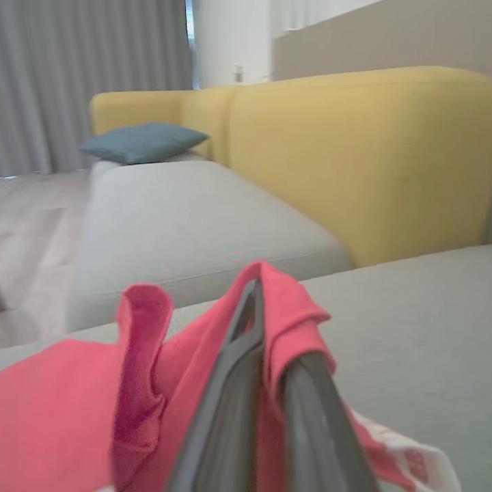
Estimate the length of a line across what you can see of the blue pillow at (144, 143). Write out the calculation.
True size ≈ 59.5 cm
Edge pixels: (86, 153), (204, 133)
Size in the image = √((204 − 86)² + (153 − 133)²) = 120 px
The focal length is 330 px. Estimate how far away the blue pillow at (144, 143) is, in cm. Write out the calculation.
Depth = focal length × true size ÷ size in the image = 330 × 59.5 ÷ 120 = 163.6 cm
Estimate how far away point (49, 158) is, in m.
3.150
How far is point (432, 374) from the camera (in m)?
0.315
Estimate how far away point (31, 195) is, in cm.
243.8
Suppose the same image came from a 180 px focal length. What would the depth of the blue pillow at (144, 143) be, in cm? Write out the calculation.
Depth = focal length × true size ÷ size in the image = 180 × 59.5 ÷ 120 = 89.2 cm
